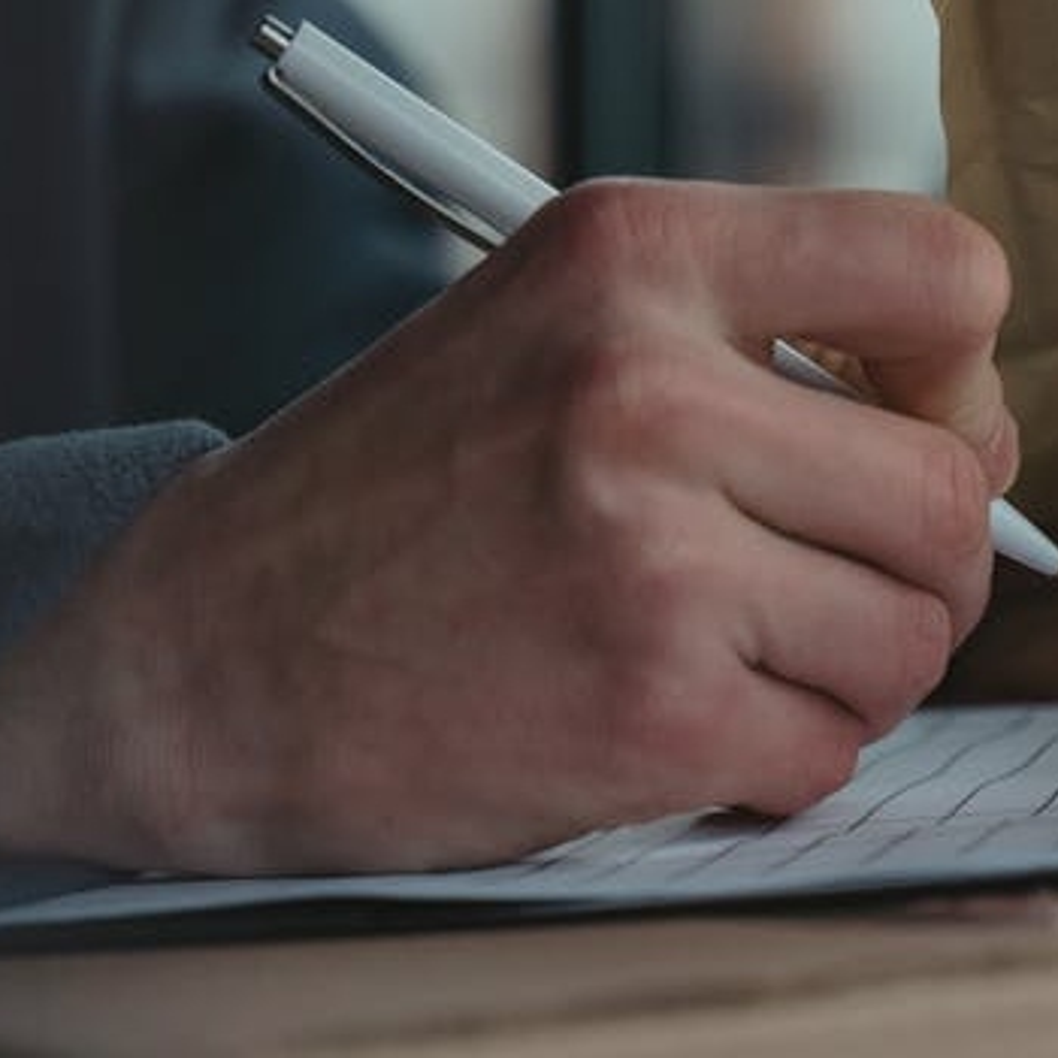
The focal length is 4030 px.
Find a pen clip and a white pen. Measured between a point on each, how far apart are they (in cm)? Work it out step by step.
Pen clip: at (358, 152), depth ≈ 55.1 cm
White pen: at (497, 194), depth ≈ 55.4 cm
Offset across the image ≈ 1.9 cm
Depth offset = 55.4 - 55.1 = 0.3 cm
Total distance = √(offset across the image² + depth offset²) = √(1.9² + 0.3²) = 1.9 cm
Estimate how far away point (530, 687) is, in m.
0.509
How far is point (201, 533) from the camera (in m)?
0.524
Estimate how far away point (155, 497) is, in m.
0.537
